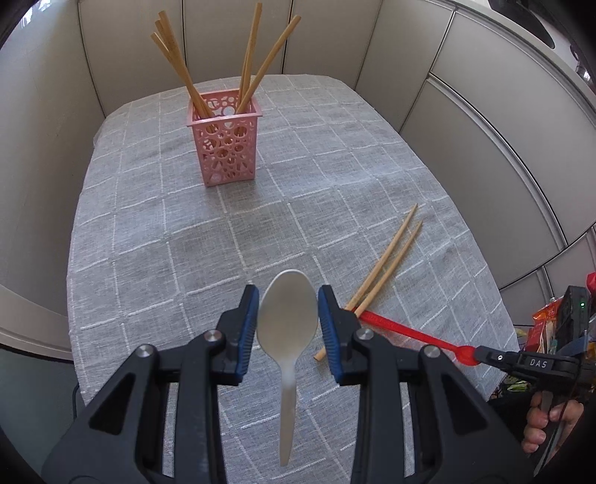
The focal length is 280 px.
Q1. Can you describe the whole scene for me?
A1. A black gripper with blue pads is over a table covered by a grey cloth with pale lines, with a pale spoon between its jaws. A pair of wooden sticks and a red utensil are on the right, and a pink holder with more sticks in it stands near the far end. A hand and part of another black device can be seen at the right edge.

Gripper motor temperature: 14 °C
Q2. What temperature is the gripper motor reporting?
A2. The gripper motor is reporting 14 °C.

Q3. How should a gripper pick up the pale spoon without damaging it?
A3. Close the jaws gently around its handle and avoid squeezing hard, as it looks thin and light.

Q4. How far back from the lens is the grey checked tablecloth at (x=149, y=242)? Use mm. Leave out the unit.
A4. 221

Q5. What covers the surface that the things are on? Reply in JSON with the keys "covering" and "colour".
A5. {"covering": "cloth with a pattern of pale crossing lines", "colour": "grey"}

